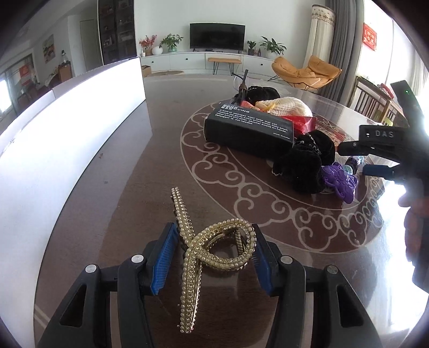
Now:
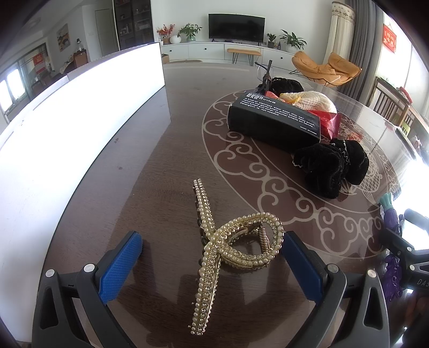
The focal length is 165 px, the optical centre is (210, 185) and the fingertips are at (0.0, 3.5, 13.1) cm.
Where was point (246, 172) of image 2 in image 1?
[222, 180]
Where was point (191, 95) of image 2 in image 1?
[171, 108]
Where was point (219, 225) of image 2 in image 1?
[197, 232]
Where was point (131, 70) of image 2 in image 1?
[113, 86]
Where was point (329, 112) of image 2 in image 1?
[304, 116]
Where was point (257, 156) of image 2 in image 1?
[232, 164]
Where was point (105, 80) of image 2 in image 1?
[90, 96]
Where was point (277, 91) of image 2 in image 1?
[253, 100]
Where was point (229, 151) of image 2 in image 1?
[206, 161]
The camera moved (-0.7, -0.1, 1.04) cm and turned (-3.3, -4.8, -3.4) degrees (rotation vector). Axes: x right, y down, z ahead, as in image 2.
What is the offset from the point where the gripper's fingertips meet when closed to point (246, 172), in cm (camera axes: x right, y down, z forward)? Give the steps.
Match in image 1: (222, 180)
Lens distortion: small
Corrected for the turn = (222, 180) rotated by (3.3, 4.8, 3.4) degrees = (237, 172)
Disparity in x = 237 - 246 = -9 px, too small to triangulate
Estimated depth: about 15.1 cm
Right of the camera = (x - centre x) * depth / focal length = (246 - 210) * 15.1 / 165 = 3.3 cm
Down from the camera = (y - centre y) * depth / focal length = (172 - 185) * 15.1 / 165 = -1.2 cm
Offset = (right, down, depth) - fingertips = (3.3, -1.2, 15.1) - (0.0, 3.5, 13.1) = (3.3, -4.7, 2.0) cm
Between the fingers? no
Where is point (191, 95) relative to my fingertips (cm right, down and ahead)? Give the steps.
Match in image 1: (171, 108)
Lens distortion: too large to triangulate
Estimated depth: about 25.2 cm
Right of the camera: about -3.2 cm
Down from the camera: about -15.5 cm
Offset = (right, down, depth) - fingertips = (-3.2, -15.5, 25.2) - (0.0, 3.5, 13.1) = (-3.2, -19.0, 12.1) cm
Between the fingers? no
